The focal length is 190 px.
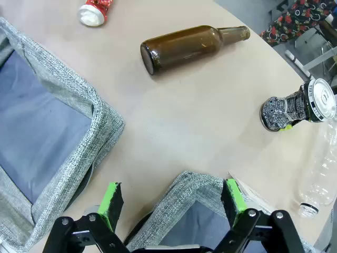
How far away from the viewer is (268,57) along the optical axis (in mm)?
328

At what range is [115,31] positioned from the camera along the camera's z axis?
0.947 feet

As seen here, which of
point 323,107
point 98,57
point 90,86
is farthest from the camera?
point 98,57

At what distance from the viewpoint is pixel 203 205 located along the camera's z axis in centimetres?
25.8

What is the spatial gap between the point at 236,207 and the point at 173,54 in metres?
0.211

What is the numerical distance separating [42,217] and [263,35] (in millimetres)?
1402

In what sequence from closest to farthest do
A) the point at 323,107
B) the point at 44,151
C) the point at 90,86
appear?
the point at 90,86 < the point at 323,107 < the point at 44,151

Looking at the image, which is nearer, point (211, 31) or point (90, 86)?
point (90, 86)

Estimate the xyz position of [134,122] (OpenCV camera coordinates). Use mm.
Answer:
(-50, -12, 270)

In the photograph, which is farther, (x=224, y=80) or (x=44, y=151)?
(x=224, y=80)

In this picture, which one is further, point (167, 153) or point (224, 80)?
point (224, 80)

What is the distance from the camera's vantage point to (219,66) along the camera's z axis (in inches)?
12.01

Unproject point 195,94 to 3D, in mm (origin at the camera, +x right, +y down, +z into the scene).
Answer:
(41, -57, 290)

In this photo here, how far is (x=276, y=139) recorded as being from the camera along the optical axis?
30.0cm

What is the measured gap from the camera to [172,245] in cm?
24.3

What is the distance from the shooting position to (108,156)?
257 mm

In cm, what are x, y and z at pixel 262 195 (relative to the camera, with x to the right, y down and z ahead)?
(15.8, 10.9, 28.1)

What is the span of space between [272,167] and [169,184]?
18.1 centimetres

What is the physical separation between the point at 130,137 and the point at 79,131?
74mm

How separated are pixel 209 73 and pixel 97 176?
0.235 m

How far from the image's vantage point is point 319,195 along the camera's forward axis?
0.300 metres

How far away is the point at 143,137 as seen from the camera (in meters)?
0.268

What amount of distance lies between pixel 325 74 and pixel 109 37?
2164mm
